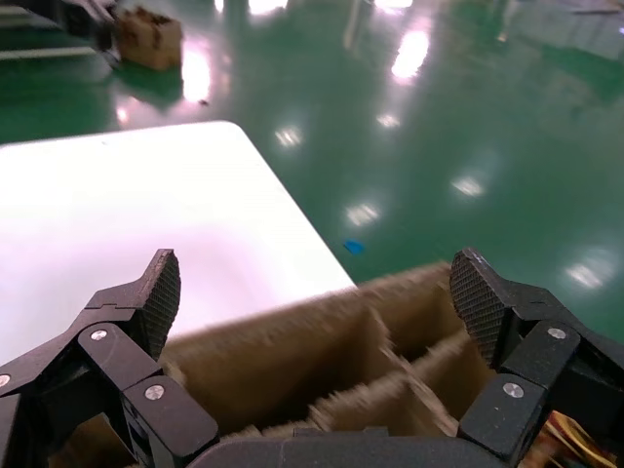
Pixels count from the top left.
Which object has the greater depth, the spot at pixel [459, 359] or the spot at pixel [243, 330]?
The spot at pixel [459, 359], by depth.
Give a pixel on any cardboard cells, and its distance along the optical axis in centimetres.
[309, 360], 40.4 centimeters
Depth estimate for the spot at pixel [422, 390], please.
It's roughly 34.6 centimeters from the lens.
